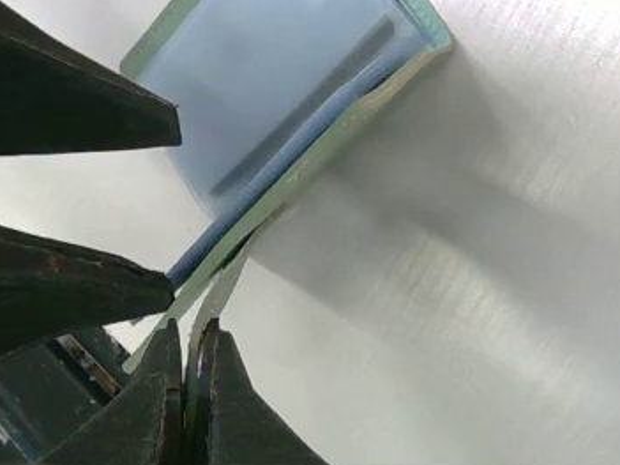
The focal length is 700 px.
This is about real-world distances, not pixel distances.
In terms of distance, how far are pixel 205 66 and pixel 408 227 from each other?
9.3 centimetres

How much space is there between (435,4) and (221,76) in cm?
7.7

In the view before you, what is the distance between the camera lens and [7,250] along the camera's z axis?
0.439ft

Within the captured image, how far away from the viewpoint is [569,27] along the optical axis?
18.7 centimetres

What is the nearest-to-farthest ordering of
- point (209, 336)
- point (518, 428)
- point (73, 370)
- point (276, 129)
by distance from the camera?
point (209, 336) → point (518, 428) → point (276, 129) → point (73, 370)

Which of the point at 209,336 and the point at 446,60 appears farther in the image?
the point at 446,60

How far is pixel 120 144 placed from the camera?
0.191 metres

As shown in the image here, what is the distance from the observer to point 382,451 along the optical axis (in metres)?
0.230

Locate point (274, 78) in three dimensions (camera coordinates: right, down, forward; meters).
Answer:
(-0.012, -0.051, 0.231)

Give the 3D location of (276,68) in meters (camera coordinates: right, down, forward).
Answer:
(-0.011, -0.054, 0.231)

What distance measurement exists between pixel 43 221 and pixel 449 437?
0.661 ft

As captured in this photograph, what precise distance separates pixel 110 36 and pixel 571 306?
0.640ft

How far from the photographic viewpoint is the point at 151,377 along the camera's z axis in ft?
0.359

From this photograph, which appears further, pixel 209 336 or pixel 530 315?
pixel 530 315

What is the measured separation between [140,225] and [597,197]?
0.550ft

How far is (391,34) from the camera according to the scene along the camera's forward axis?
8.26 inches

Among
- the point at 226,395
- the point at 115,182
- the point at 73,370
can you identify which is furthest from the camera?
the point at 73,370

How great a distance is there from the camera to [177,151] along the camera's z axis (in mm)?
255

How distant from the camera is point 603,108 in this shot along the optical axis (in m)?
0.185

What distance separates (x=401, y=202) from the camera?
8.51 inches

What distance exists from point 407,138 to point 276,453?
14.6 centimetres

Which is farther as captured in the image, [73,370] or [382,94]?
[73,370]

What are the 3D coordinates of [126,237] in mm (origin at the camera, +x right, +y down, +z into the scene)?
(-76, 2, 281)
